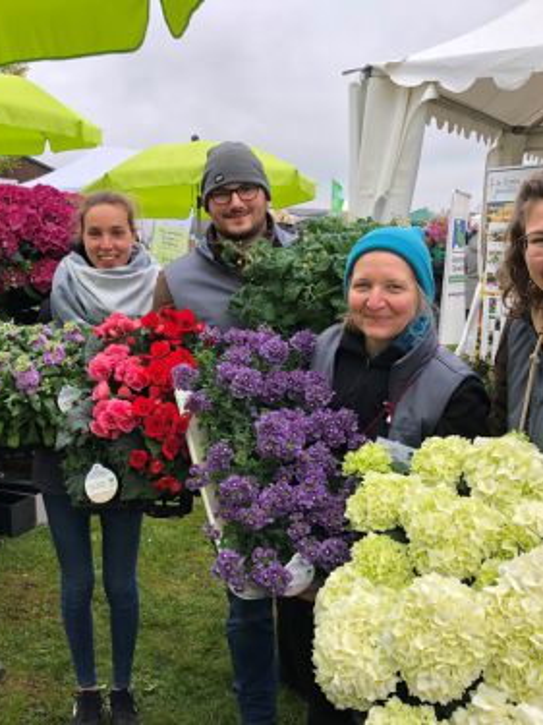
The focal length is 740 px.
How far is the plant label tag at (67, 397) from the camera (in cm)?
218.4
